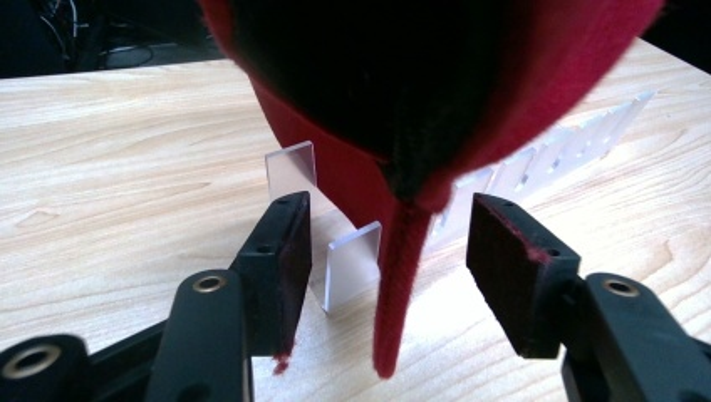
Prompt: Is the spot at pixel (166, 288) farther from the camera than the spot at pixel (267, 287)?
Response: Yes

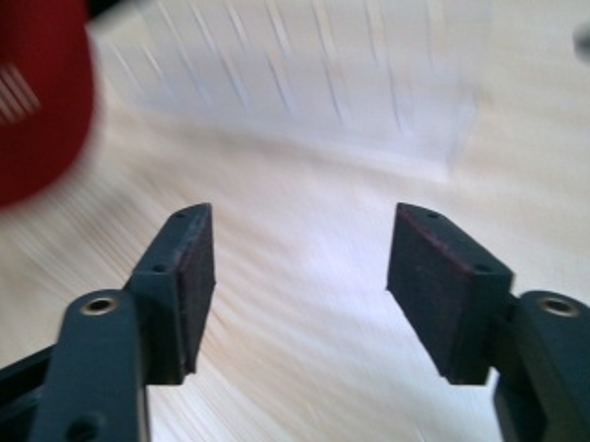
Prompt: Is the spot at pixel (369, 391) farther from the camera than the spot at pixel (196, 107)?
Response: No

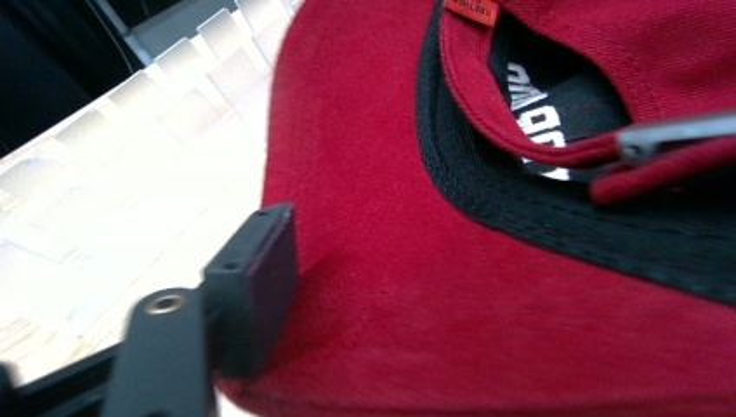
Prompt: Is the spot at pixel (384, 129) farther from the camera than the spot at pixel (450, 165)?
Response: Yes

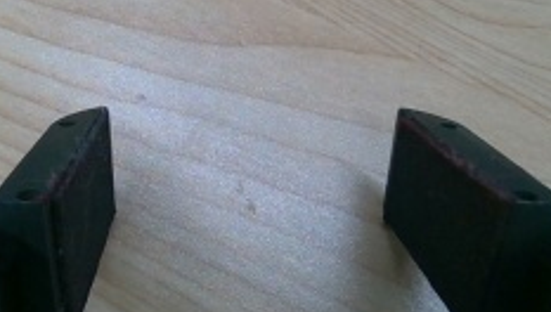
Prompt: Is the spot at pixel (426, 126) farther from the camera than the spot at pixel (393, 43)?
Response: No

